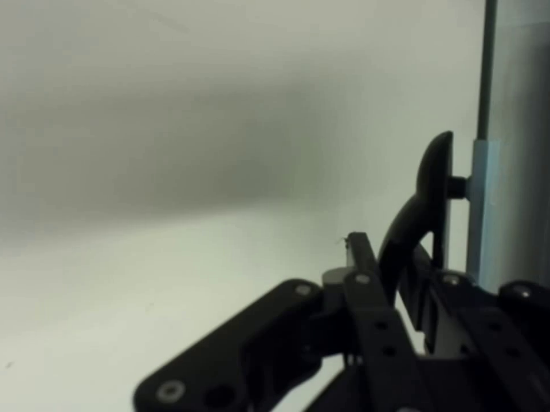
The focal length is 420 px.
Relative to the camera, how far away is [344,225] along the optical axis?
8.73 inches

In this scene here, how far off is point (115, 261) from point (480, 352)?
147mm

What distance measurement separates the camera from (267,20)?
0.607 ft

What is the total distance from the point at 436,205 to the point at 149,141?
116 millimetres

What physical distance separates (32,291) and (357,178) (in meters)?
0.154

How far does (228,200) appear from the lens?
195 millimetres

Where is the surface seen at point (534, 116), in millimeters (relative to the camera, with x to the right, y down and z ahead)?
(166, -58, 260)

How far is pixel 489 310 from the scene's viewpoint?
0.332ft

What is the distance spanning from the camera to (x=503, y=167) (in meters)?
0.259

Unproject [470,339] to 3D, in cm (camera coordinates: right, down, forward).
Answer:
(4.4, 3.0, 9.1)

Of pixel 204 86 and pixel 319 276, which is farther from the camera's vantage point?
pixel 319 276

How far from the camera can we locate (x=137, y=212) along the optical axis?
0.181 m

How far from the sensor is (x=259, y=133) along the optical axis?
0.637 feet

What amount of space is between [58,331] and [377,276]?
0.135 m

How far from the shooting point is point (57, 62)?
16.0cm

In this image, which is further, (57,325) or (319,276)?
(319,276)

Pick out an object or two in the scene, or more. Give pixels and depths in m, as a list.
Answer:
- black curved handle (432, 189): 0.138 m
